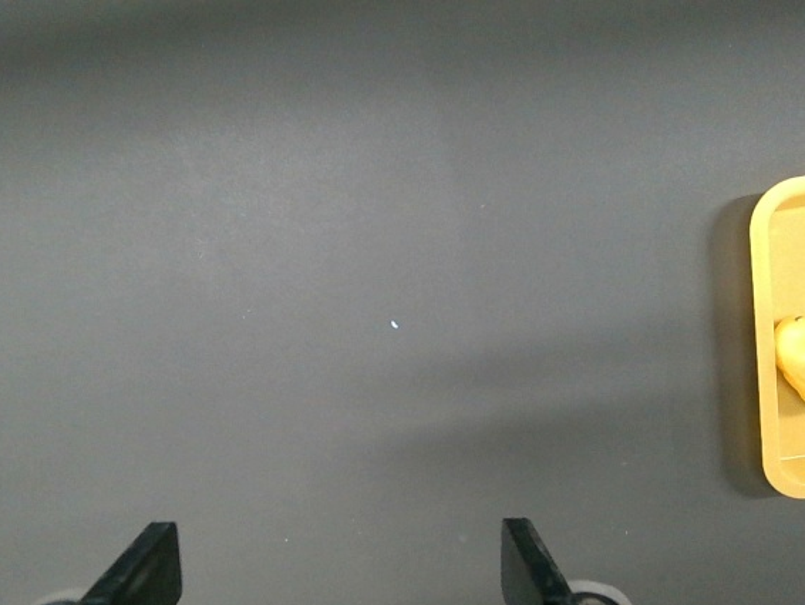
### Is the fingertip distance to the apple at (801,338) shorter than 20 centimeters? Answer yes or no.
No.

